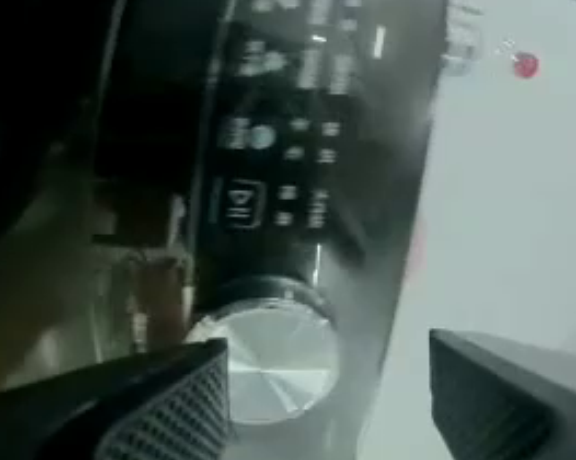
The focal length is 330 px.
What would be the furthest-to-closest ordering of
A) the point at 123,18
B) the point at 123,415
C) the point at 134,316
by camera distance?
the point at 134,316 → the point at 123,18 → the point at 123,415

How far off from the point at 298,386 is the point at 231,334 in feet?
0.123

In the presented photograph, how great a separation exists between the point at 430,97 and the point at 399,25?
0.033 metres

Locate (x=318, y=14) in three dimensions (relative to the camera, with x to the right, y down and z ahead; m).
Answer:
(0.010, -0.081, 0.107)

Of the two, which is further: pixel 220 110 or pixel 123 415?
pixel 220 110

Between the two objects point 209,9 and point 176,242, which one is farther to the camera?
point 176,242

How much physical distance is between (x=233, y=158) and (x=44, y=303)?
109 mm

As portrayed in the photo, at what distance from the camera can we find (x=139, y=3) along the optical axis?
3.99 inches

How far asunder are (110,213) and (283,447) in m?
0.143

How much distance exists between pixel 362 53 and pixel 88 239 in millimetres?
131

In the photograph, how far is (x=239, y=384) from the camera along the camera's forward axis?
137 millimetres

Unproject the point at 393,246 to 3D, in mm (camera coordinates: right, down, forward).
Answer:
(45, 8, 138)

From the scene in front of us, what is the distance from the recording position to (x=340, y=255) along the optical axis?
13.5 centimetres

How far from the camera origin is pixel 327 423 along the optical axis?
0.164 meters

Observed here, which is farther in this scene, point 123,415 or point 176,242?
point 176,242

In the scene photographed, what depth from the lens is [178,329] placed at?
0.465ft

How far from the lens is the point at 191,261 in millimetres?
130

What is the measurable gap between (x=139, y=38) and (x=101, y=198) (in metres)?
0.062

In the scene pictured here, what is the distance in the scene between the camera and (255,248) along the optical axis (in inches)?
5.13

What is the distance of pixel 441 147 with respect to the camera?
71.8cm

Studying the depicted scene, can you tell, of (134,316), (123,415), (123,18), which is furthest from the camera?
(134,316)

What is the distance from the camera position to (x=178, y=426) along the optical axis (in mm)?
77

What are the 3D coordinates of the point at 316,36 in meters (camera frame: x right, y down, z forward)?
(0.010, -0.072, 0.109)
